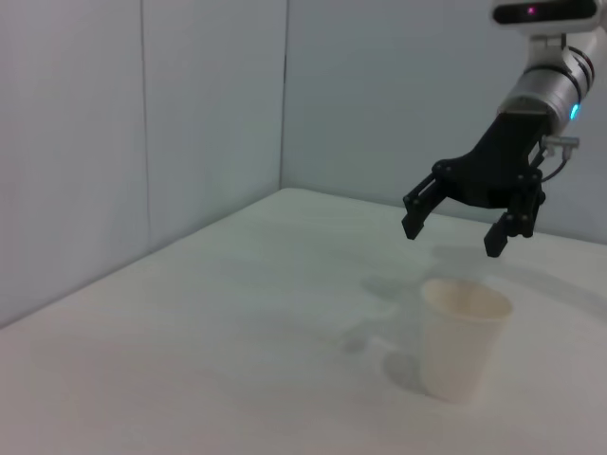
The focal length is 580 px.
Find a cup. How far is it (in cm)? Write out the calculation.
Position in the image: (462, 339)
Opposite edges: (426, 387), (475, 282)
Size in pixels = √((475 − 426)² + (387 − 282)²) = 116 px
True size ≈ 9.6 cm
Distance = focal length × true size ÷ size in pixels = 580 × 9.6 ÷ 116 = 48.0 cm
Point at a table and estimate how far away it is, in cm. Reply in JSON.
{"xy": [191, 360], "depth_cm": 48.6}
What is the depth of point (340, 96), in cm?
90.9
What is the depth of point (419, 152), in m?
0.889
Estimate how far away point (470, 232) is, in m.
0.854
